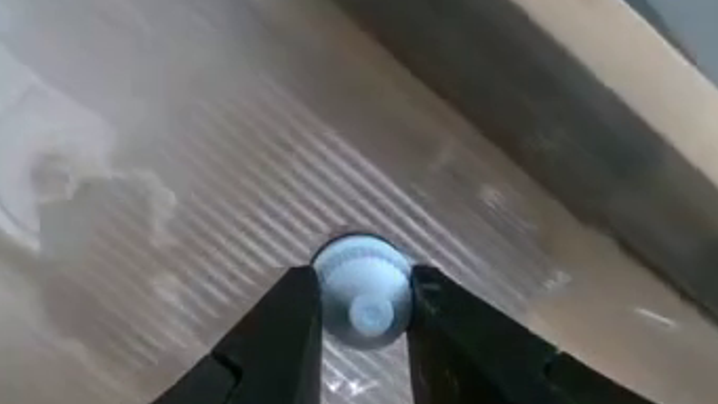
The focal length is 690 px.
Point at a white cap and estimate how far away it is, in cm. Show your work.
Position in the image: (361, 266)
Endpoints: (356, 236), (379, 345)
Size in pixels = sqrt((379 - 356)**2 + (345 - 236)**2) = 111 px
Physical size ~ 1.8 cm
Depth = focal length * physical size / size in pixels = 690 * 1.8 / 111 = 11.2 cm
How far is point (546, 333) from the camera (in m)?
0.16
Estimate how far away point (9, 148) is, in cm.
14.9
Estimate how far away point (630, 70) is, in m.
0.14
